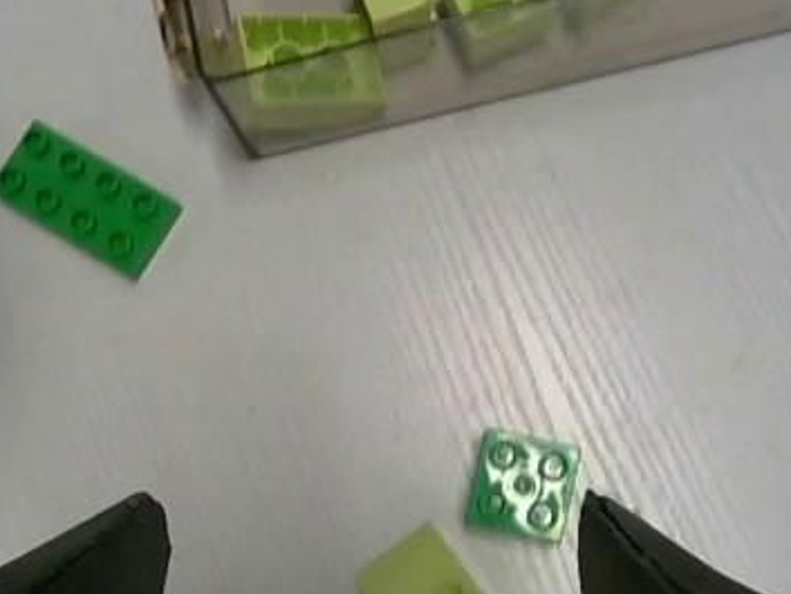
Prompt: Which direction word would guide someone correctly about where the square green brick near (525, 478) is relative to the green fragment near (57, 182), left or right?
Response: right

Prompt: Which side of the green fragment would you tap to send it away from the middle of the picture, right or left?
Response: right

